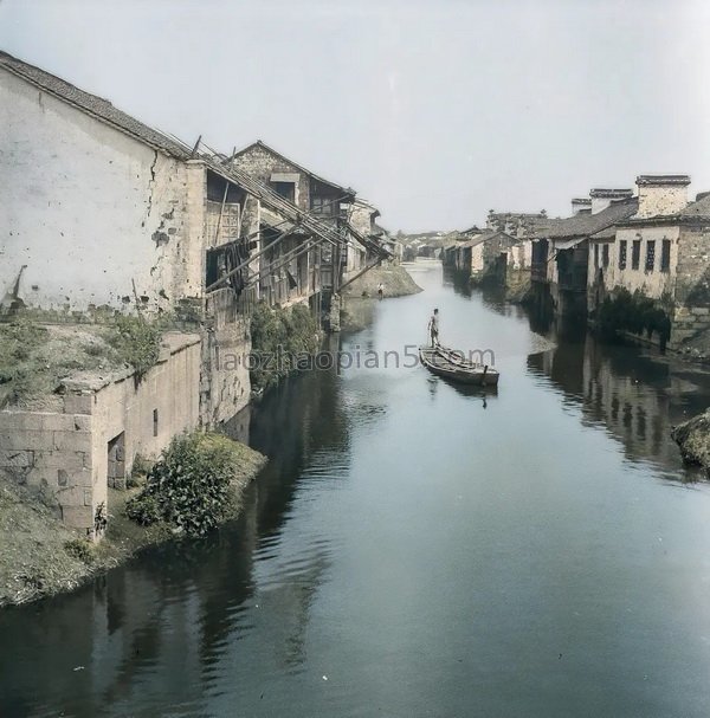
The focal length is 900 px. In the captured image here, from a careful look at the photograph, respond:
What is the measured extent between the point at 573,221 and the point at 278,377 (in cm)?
3762

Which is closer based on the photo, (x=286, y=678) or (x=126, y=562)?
(x=286, y=678)

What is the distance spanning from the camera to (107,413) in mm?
14281

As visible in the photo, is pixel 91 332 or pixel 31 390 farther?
pixel 91 332

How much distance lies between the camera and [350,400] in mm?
28359

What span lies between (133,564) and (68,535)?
1.15 meters

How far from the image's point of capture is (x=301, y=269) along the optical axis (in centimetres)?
3872

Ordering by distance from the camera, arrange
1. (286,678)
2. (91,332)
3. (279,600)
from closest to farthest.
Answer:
(286,678), (279,600), (91,332)

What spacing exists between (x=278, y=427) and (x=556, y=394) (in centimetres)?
1079

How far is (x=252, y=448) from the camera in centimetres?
2186

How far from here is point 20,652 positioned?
1129 cm

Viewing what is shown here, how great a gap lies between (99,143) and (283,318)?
1363cm

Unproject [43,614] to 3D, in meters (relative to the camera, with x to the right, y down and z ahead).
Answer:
(-4.24, 3.47, 12.16)

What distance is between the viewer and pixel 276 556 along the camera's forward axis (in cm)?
1514

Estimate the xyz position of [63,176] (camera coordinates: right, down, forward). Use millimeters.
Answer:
(-6131, -3830, 18812)

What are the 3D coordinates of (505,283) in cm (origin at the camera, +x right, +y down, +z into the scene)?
(1291, -648, 7656)

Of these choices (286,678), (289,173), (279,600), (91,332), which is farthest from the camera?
(289,173)

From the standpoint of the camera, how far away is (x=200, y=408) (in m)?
20.6

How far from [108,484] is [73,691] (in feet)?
17.1

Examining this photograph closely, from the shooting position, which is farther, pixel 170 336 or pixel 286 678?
pixel 170 336

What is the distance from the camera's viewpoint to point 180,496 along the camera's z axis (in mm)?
15484

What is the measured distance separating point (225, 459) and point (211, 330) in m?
3.57

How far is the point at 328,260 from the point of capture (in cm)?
4619
